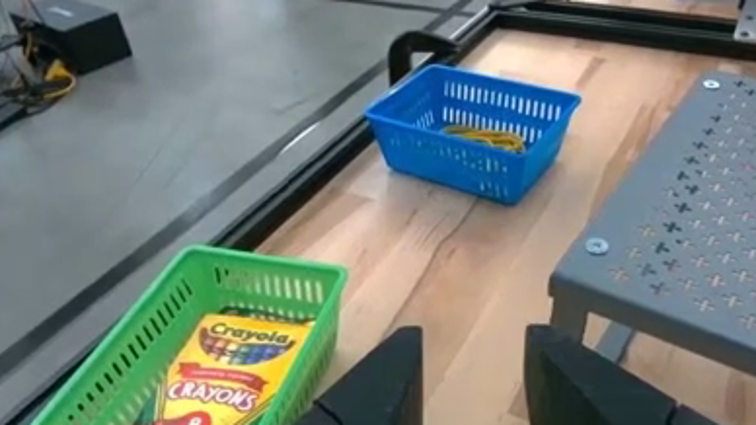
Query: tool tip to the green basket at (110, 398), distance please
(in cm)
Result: 29.2 cm.
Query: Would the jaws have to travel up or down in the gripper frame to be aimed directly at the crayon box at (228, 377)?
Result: Down.
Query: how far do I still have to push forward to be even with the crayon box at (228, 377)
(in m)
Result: 0.201 m.
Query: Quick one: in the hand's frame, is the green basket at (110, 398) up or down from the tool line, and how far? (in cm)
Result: 13.9 cm down.
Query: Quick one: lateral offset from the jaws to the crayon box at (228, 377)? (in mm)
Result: 115 mm left.
